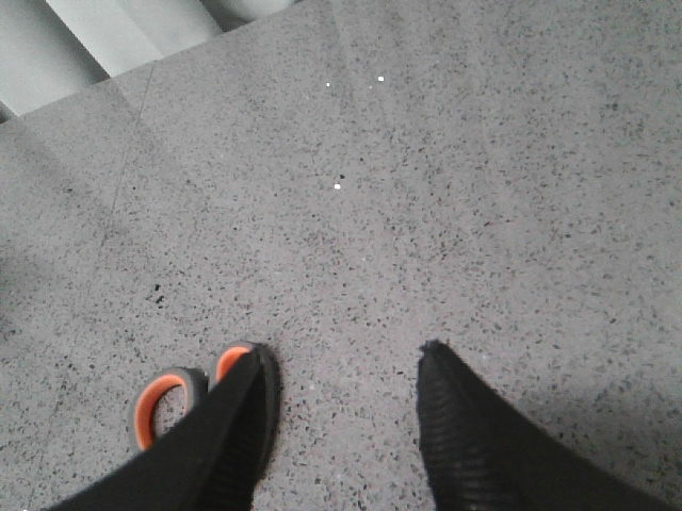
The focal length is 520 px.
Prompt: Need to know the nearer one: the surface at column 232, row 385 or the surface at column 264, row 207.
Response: surface at column 232, row 385

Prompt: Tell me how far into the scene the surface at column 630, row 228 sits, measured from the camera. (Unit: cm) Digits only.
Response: 23.8

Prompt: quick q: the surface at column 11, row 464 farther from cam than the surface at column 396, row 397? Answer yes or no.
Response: yes

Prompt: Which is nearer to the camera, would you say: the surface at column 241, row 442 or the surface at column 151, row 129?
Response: surface at column 241, row 442

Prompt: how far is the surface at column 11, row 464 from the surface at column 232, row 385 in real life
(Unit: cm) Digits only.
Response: 26.1

